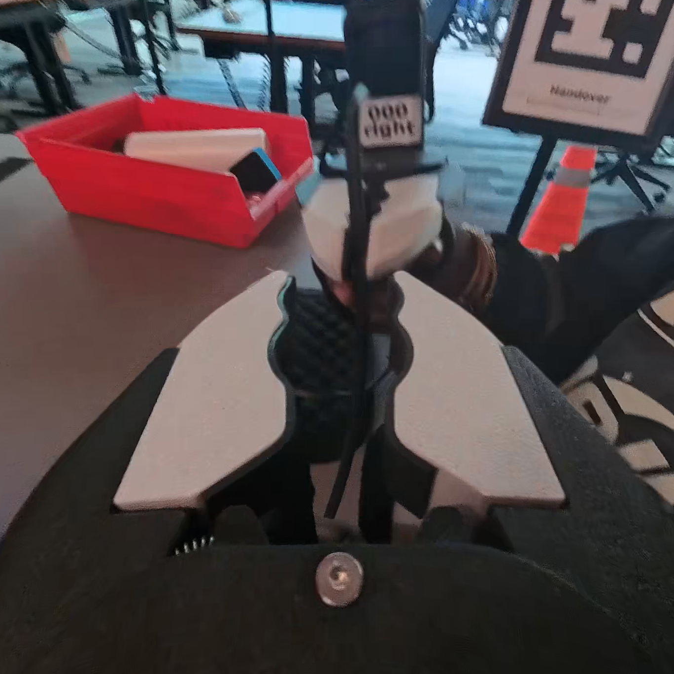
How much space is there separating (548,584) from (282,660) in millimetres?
33

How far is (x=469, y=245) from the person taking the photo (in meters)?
0.281

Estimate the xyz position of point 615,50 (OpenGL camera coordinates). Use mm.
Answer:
(369, 380, -487)

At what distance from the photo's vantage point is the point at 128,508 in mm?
64

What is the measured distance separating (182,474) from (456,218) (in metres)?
2.150

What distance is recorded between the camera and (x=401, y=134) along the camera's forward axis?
240 millimetres

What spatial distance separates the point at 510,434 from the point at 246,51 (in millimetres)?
1922

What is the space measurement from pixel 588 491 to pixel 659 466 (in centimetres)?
24.0

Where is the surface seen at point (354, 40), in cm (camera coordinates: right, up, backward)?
(1.0, 16.3, -20.4)

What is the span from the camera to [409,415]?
0.077m

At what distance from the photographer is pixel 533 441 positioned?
7.2cm

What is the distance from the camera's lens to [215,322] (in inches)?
4.00

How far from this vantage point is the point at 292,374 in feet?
1.072

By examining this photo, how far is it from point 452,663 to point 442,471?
0.026 metres

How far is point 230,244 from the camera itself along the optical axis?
47.6cm

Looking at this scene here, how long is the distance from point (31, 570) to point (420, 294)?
0.095m

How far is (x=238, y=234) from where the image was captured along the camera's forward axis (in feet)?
1.508

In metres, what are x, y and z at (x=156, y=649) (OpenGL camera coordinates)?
(-0.020, -0.034, -0.047)
